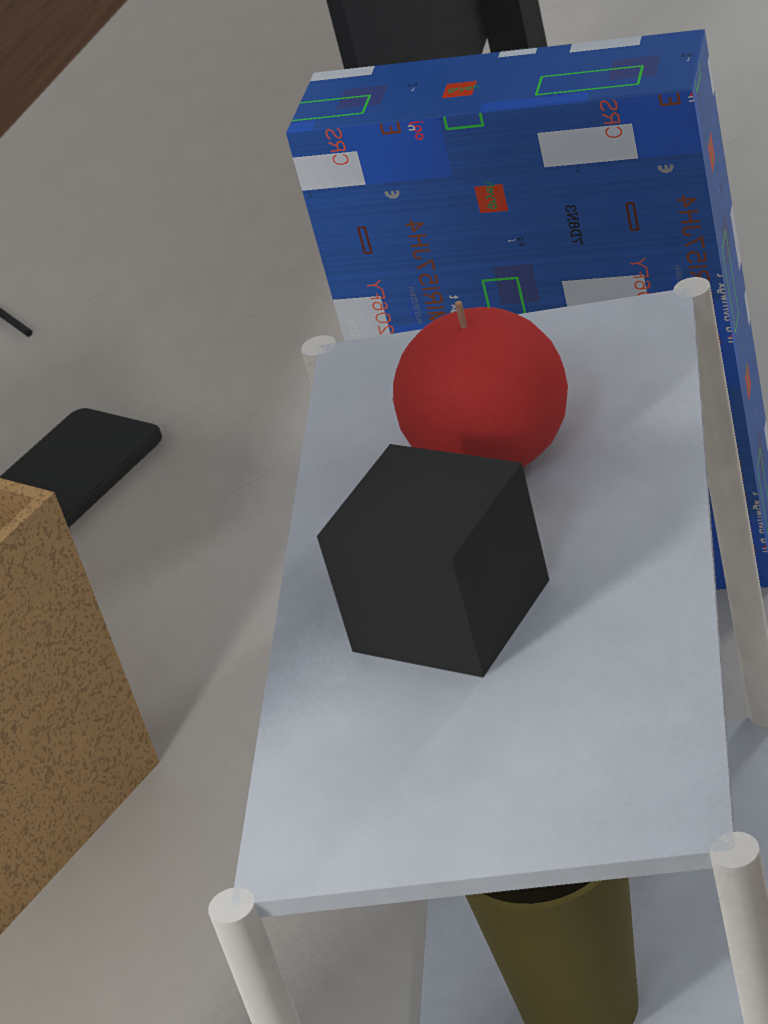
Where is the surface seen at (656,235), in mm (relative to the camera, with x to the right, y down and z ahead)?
(121, -123, 1030)

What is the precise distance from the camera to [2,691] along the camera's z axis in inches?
41.04

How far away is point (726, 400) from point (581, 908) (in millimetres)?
221

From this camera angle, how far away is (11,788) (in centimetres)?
106.0

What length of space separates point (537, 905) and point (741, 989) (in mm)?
167

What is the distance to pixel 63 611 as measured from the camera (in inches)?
41.94

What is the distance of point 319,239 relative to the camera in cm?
106.8

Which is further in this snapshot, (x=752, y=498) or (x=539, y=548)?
(x=752, y=498)

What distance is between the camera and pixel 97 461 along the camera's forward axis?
1355mm

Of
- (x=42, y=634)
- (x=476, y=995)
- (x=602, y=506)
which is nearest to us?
(x=602, y=506)

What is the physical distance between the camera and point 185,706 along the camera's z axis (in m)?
1.174

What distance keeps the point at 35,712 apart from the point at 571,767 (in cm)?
40.3

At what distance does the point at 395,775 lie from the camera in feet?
2.428

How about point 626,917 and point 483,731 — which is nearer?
point 483,731

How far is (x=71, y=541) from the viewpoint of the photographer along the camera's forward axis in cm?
106.0

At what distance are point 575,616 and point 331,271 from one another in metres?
0.342

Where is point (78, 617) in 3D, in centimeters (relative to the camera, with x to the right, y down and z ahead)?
(-14.2, 4.9, 107.4)

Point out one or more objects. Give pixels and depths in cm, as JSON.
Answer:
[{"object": "block", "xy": [435, 558], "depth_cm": 74.2}]
